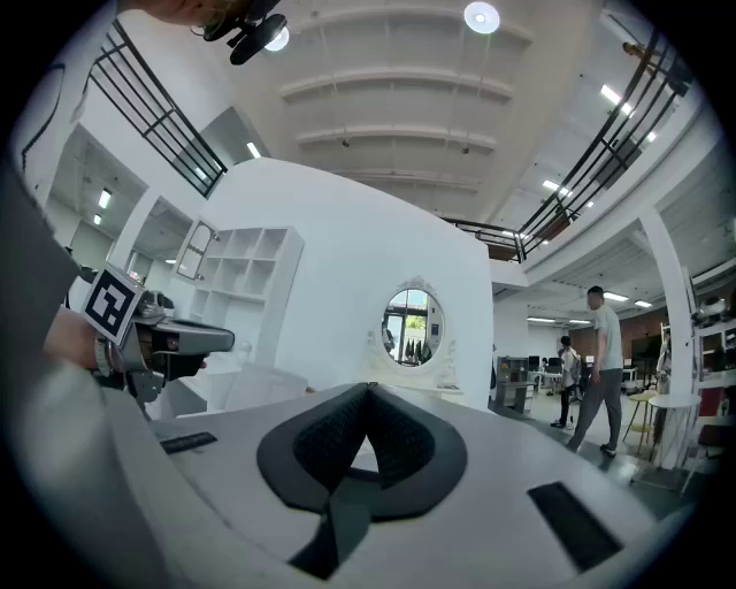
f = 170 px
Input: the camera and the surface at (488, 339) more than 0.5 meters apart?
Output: yes
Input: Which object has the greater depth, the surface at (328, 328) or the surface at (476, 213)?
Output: surface at (476, 213)
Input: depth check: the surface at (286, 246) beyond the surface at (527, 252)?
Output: no
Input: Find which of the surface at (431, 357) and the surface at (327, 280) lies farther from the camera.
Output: surface at (327, 280)
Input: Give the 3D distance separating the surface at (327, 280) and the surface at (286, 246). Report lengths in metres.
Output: 0.43
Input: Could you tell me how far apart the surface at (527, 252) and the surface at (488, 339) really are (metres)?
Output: 3.21
